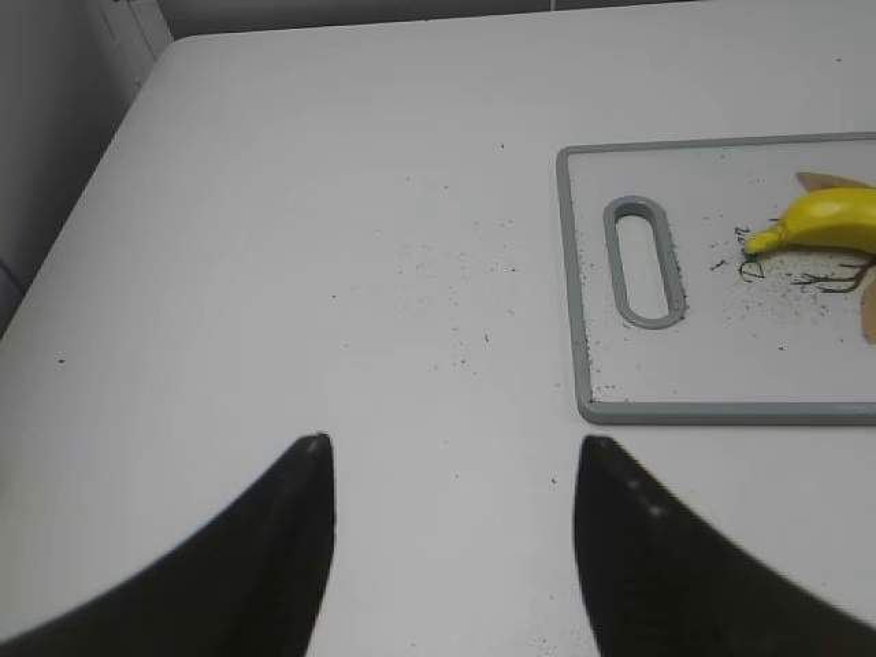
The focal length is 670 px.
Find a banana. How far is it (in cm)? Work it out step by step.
Pixel: (835, 218)
Edge pixels: (810, 192), (811, 245)
Apparent size = √((811 - 810)² + (245 - 192)²) = 53 px
Actual size ≈ 3.3 cm
Distance = focal length · actual size / apparent size = 670 · 3.3 / 53 = 41.7 cm
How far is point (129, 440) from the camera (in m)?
0.392
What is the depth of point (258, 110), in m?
0.583
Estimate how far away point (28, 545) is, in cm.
35.8
